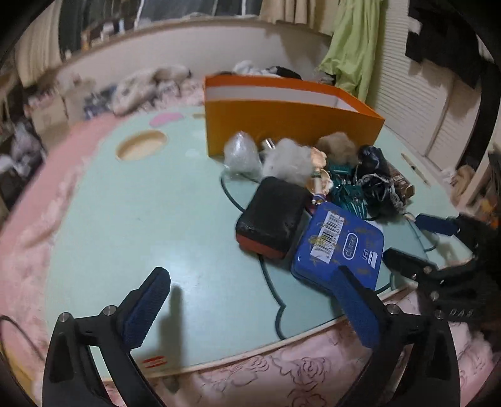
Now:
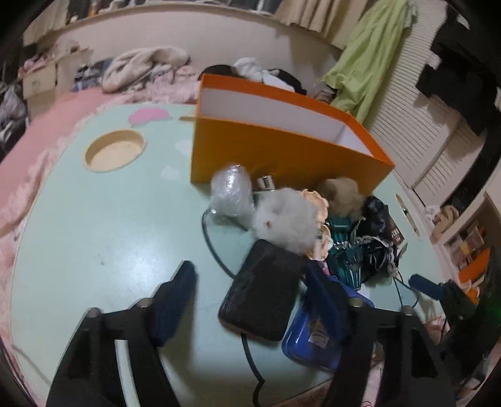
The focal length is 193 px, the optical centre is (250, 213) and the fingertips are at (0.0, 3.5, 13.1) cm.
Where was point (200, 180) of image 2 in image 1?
[216, 153]
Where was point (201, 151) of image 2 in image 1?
[212, 128]
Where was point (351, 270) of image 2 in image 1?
[353, 203]
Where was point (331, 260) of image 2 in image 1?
[334, 197]
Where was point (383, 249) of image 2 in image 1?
[383, 185]
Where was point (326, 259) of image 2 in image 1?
[328, 195]
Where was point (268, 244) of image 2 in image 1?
[271, 179]
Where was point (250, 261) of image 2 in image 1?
[257, 194]
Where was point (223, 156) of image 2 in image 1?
[231, 129]
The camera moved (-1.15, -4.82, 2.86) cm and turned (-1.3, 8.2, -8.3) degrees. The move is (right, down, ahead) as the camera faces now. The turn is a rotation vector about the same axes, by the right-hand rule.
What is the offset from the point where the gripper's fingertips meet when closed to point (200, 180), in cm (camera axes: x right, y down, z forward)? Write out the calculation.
Same point in image 1: (216, 153)
Lens distortion: too large to triangulate
Estimated depth ≈ 16.5 cm
Right of the camera = (x - centre x) · depth / focal length = (200 - 250) · 16.5 / 193 = -4.3 cm
Down from the camera = (y - centre y) · depth / focal length = (180 - 213) · 16.5 / 193 = -2.8 cm
Offset = (right, down, depth) - fingertips = (-4.3, -2.8, 16.5) - (0.0, 3.5, 13.1) = (-4.3, -6.3, 3.4) cm
Between the fingers? no
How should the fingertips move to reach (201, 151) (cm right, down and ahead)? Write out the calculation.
Same point in image 1: (212, 128)
Lens distortion: too large to triangulate
Estimated depth ≈ 13.9 cm
Right of the camera ≈ -3.7 cm
Down from the camera ≈ -4.7 cm
Offset = (right, down, depth) - fingertips = (-3.7, -4.7, 13.9) - (0.0, 3.5, 13.1) = (-3.7, -8.2, 0.8) cm
Between the fingers? no
